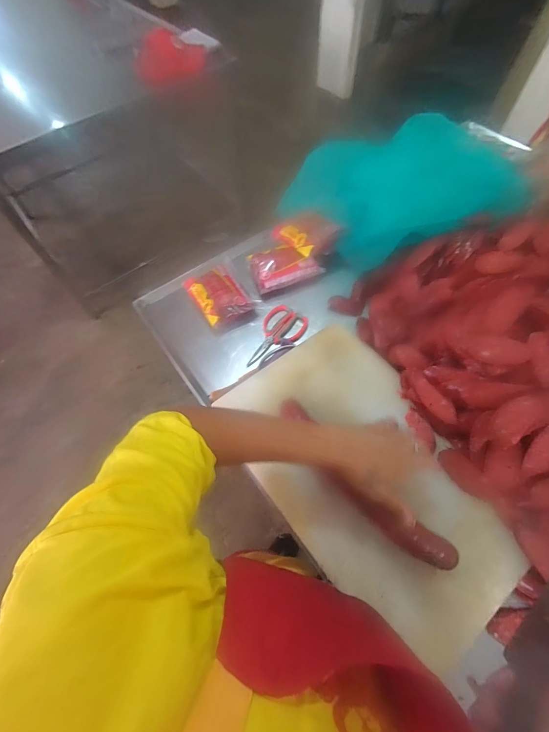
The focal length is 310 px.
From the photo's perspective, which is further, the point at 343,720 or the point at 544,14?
the point at 544,14

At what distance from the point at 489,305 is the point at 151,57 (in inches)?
67.97

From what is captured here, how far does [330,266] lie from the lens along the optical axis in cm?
68.9

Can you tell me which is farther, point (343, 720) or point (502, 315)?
point (502, 315)

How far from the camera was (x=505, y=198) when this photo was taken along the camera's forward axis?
22.05 inches

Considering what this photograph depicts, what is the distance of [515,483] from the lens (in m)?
0.42

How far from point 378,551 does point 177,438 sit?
0.32 metres

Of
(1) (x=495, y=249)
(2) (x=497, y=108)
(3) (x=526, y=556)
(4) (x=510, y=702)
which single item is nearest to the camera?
(4) (x=510, y=702)

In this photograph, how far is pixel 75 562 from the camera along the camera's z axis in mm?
160

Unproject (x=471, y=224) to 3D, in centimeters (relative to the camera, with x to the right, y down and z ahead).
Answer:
(34.5, -24.7, 55.6)

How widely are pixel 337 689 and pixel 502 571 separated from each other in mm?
328

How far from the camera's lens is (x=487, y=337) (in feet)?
1.48

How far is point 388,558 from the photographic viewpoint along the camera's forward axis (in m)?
0.42

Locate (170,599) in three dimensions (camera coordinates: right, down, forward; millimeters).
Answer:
(-56, 125, 166)

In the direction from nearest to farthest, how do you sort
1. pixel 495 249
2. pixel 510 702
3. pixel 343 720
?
pixel 343 720
pixel 510 702
pixel 495 249

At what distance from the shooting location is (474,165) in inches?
22.17

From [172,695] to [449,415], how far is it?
1.482 feet

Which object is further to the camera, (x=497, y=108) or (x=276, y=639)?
(x=497, y=108)

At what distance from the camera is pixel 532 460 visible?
406 mm

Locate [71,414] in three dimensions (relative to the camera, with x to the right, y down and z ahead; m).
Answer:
(-0.987, 0.235, 1.506)

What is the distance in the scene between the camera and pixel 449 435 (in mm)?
490

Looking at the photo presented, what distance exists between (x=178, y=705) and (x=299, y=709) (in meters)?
0.07
